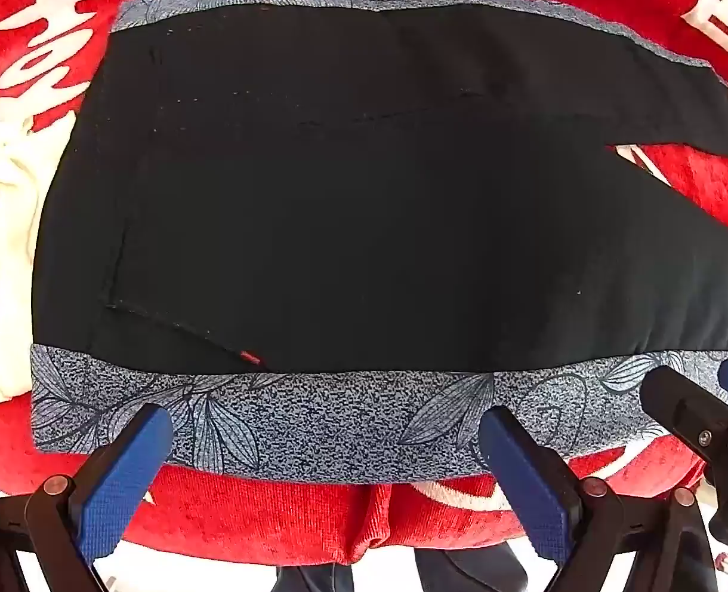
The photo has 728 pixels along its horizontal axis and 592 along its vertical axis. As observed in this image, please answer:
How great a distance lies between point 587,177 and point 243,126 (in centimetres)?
19.0

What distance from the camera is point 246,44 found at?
7.09 inches

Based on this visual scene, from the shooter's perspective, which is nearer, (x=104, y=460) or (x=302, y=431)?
(x=104, y=460)

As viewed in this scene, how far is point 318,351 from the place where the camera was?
0.154 meters

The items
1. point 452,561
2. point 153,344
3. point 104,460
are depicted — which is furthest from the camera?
point 452,561

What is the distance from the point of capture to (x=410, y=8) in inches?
8.20

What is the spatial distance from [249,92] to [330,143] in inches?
2.27

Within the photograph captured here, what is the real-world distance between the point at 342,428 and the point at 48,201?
198mm

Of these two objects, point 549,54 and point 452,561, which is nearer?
point 549,54

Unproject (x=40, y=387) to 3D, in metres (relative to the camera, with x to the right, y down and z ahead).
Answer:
(-0.155, 0.045, 0.124)

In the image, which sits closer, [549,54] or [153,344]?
[153,344]

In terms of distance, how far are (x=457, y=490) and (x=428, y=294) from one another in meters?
0.109

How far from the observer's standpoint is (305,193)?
164mm

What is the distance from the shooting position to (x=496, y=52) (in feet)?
0.640

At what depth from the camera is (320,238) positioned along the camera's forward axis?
161 mm

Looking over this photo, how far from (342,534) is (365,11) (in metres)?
0.335

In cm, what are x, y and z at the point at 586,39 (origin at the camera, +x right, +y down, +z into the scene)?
(19.2, -20.8, 20.7)

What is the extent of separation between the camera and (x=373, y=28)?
0.200m

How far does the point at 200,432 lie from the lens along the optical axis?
142 mm

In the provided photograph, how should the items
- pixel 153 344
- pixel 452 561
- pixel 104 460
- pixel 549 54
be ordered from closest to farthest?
pixel 104 460
pixel 153 344
pixel 549 54
pixel 452 561

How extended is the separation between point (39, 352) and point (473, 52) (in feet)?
0.993

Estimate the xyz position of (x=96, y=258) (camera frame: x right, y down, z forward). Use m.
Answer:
(-0.127, -0.019, 0.143)

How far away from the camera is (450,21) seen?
8.00 inches
